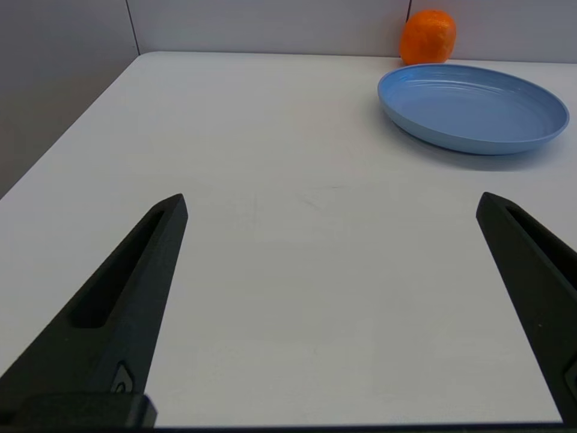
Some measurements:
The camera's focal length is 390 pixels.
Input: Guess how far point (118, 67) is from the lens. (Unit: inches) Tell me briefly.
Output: In camera coordinates, point (118, 67) has a depth of 24.3 in.
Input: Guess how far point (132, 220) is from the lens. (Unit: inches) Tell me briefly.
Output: In camera coordinates, point (132, 220) has a depth of 12.0 in.
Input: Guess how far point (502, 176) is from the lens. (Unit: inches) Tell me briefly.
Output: In camera coordinates, point (502, 176) has a depth of 13.6 in.
